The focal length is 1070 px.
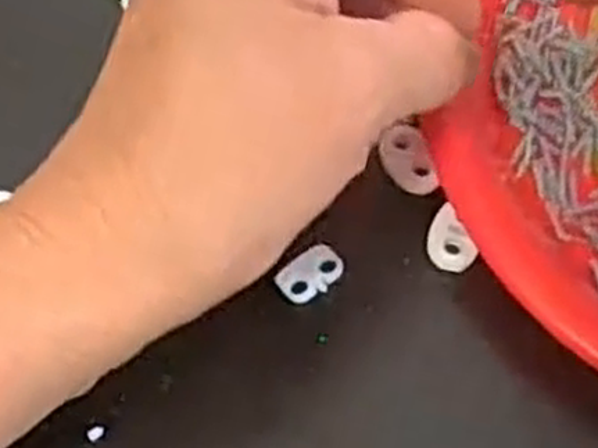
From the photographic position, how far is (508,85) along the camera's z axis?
32.1 centimetres

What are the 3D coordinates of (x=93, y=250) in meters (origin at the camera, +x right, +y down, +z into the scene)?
(-0.041, 0.005, 0.218)

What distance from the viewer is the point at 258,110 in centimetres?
21.4

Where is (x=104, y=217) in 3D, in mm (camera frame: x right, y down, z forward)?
(-39, -1, 219)

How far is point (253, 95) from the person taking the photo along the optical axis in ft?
0.698

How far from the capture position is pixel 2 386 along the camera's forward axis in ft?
0.720

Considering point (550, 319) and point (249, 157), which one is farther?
point (550, 319)

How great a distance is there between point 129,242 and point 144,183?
0.039 ft

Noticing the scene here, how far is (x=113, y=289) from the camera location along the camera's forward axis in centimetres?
21.8

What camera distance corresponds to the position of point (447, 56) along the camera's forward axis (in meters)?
0.254

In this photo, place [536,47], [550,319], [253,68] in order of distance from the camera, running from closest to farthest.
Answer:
[253,68] < [550,319] < [536,47]

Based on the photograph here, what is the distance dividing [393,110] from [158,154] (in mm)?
53

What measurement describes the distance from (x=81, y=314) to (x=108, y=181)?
1.08 inches

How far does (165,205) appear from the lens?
0.714 feet

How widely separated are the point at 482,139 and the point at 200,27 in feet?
0.375

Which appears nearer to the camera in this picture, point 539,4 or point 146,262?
point 146,262

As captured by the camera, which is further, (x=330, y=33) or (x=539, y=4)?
(x=539, y=4)

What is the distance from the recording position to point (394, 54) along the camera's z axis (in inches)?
9.36

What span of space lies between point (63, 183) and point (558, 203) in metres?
0.147

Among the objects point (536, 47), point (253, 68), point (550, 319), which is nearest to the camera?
point (253, 68)

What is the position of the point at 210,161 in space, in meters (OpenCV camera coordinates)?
(-0.017, -0.012, 0.216)

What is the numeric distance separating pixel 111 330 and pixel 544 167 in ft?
0.478

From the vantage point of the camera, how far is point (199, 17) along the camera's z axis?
22.0cm
